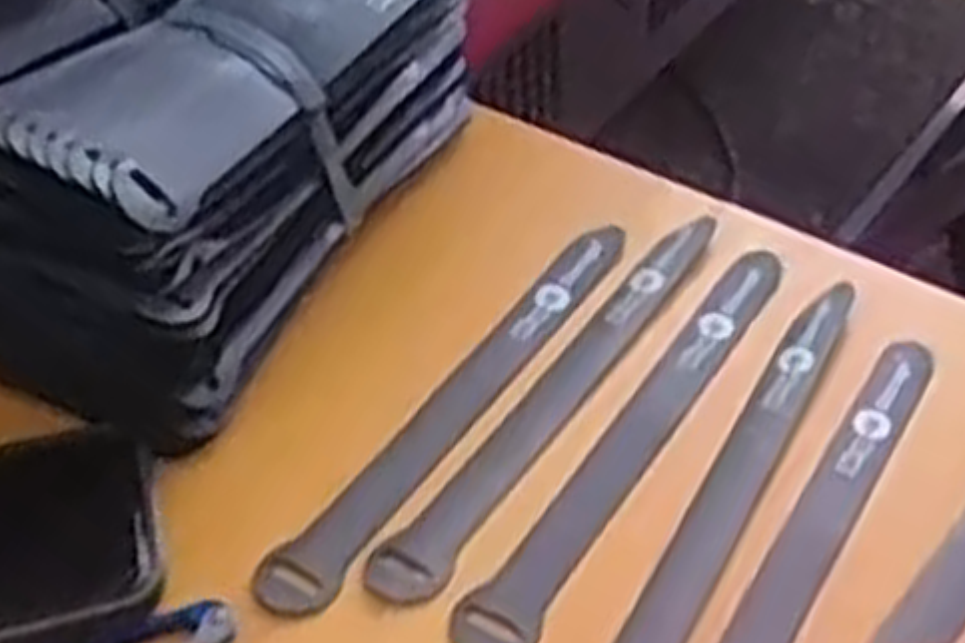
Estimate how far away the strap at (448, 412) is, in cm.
55.0
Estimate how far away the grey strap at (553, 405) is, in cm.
55.3
